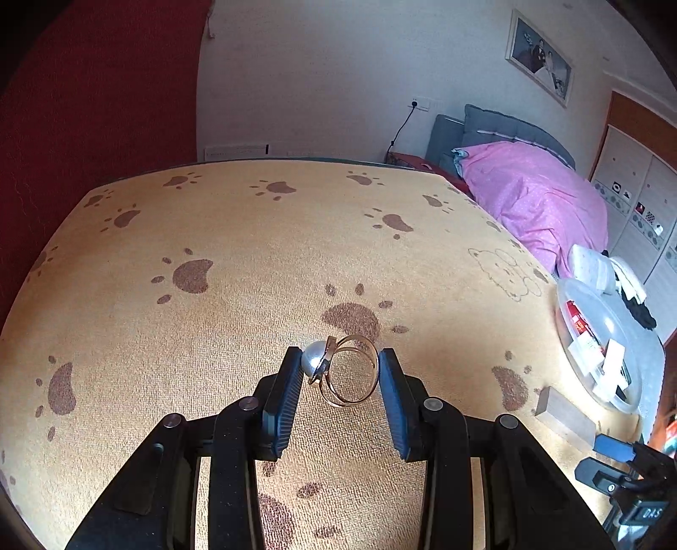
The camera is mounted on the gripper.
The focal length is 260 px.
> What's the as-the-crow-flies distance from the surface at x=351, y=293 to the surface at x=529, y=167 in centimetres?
152.1
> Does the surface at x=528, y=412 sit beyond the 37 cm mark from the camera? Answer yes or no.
no
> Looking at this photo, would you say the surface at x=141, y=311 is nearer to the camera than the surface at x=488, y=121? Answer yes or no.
yes
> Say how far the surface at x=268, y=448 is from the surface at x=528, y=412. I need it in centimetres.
20.9
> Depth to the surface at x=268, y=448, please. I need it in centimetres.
6.5
